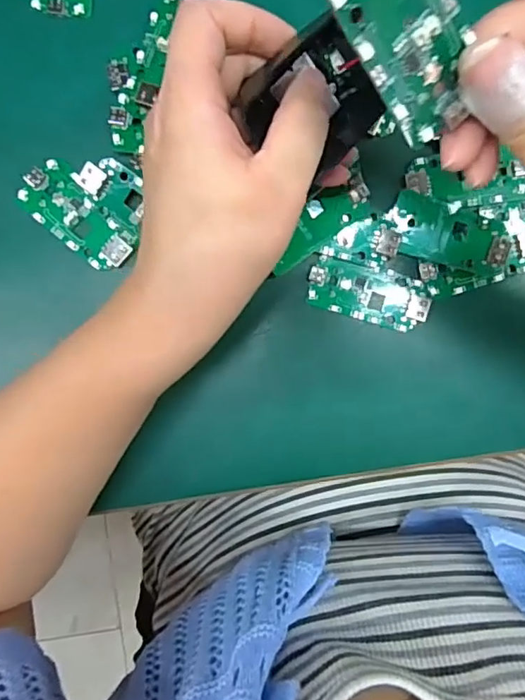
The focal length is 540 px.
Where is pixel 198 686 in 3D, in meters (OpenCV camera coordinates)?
(-0.023, 0.125, 0.211)

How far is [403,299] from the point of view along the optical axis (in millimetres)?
279

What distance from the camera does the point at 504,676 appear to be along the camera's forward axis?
0.193m

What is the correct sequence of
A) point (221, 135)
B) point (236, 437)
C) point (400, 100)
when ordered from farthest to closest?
point (236, 437) → point (221, 135) → point (400, 100)

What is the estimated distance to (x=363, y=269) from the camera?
0.908ft

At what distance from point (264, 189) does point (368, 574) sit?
0.178m

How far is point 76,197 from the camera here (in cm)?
28.3

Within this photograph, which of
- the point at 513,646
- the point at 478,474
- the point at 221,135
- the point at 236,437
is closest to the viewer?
the point at 221,135

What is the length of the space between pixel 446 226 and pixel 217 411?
0.515 ft

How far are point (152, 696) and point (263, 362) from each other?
0.527 feet

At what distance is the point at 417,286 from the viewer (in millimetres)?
278

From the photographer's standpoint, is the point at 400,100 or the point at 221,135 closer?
the point at 400,100

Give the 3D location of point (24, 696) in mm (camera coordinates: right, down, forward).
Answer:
(-88, 129, 217)

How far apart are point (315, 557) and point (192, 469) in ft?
0.267

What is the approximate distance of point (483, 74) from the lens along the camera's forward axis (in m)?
0.145

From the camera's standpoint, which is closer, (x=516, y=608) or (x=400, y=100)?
(x=400, y=100)

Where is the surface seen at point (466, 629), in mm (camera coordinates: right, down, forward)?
(83, 112, 217)

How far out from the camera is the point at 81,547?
1.060 meters

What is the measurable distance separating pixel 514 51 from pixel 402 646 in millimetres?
213

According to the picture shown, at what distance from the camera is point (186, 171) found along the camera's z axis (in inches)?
7.07

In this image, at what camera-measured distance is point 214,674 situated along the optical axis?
215 mm

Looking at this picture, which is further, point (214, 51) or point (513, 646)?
point (513, 646)

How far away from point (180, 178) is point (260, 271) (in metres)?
0.043
